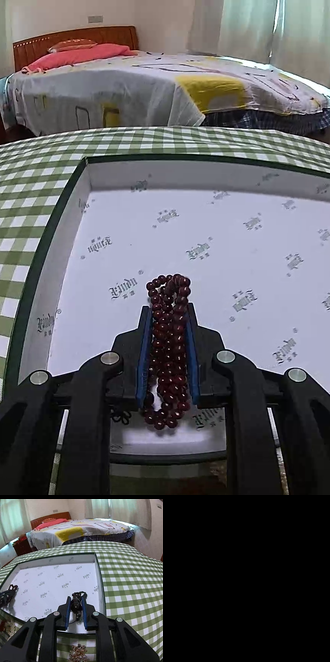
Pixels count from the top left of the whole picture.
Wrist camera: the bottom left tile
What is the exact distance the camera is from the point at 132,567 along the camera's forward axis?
0.22 m

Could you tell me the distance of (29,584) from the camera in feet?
0.66

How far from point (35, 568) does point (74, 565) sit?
0.493 feet

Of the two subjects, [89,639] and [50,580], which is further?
[50,580]

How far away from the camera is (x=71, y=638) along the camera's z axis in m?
0.11

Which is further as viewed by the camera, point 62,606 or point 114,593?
point 114,593

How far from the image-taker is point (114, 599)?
0.502ft

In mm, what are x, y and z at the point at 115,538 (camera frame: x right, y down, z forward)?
(432, -528, 802)

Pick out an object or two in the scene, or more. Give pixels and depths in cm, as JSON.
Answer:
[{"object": "dark bead pendant", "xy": [75, 605], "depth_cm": 10.9}]

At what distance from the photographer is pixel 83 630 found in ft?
0.37

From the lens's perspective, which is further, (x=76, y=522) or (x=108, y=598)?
(x=76, y=522)

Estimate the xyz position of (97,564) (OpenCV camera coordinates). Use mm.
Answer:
(41, -42, 190)

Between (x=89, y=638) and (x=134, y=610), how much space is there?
0.349 feet

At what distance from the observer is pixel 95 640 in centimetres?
10.0

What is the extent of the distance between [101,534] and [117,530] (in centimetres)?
37.5

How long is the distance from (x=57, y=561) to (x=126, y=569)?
0.756 feet

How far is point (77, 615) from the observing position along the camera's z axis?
0.407 feet

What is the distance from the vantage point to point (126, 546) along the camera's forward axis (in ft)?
1.24
